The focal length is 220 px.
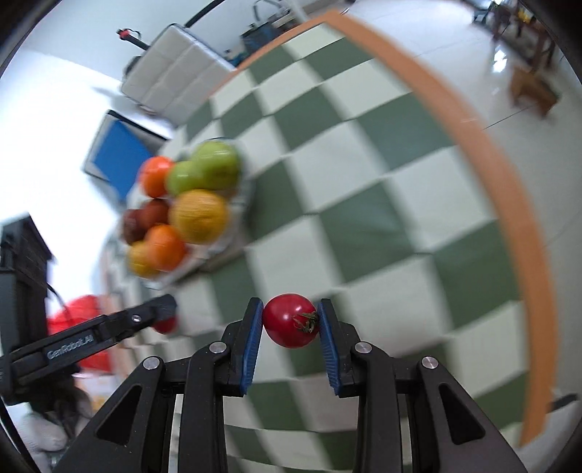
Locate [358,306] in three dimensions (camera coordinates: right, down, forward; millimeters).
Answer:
(60, 52, 185)

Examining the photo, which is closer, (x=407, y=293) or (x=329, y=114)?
(x=407, y=293)

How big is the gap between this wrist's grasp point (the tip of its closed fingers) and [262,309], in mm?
21

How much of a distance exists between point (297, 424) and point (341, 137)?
317mm

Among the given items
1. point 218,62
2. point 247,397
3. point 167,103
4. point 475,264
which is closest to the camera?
point 475,264

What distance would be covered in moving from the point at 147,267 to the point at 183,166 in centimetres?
15.7

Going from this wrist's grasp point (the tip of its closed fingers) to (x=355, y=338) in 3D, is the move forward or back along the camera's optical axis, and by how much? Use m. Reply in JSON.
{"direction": "back", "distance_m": 0.043}

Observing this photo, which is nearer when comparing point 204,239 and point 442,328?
point 442,328

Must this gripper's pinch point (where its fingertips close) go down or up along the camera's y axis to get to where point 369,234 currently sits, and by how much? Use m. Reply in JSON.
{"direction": "up", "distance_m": 0.047}

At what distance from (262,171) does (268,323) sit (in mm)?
187

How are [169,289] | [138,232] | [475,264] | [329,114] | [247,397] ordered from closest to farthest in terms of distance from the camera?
1. [475,264]
2. [329,114]
3. [247,397]
4. [138,232]
5. [169,289]

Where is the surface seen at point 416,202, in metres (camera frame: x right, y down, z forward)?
(0.109, -0.038, 0.167)

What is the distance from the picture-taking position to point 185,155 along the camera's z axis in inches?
13.21

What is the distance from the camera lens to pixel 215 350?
7.6 cm

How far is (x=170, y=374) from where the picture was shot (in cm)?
6.5

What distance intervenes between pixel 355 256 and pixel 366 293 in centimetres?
3.4

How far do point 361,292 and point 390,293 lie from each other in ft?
0.08

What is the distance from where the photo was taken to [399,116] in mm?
175

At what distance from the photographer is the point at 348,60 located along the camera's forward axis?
20.4 cm

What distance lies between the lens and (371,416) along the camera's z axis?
0.04 meters

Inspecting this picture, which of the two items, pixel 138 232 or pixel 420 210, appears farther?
pixel 138 232

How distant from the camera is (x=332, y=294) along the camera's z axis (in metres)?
0.20

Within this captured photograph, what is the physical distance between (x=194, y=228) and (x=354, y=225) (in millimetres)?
156

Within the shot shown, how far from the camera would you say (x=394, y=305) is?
0.556ft

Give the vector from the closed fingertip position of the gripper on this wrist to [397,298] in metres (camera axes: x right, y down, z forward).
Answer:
(0.090, 0.007, 0.040)

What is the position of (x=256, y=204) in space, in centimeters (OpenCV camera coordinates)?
(-3.6, -4.8, 24.7)

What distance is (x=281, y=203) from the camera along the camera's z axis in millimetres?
232
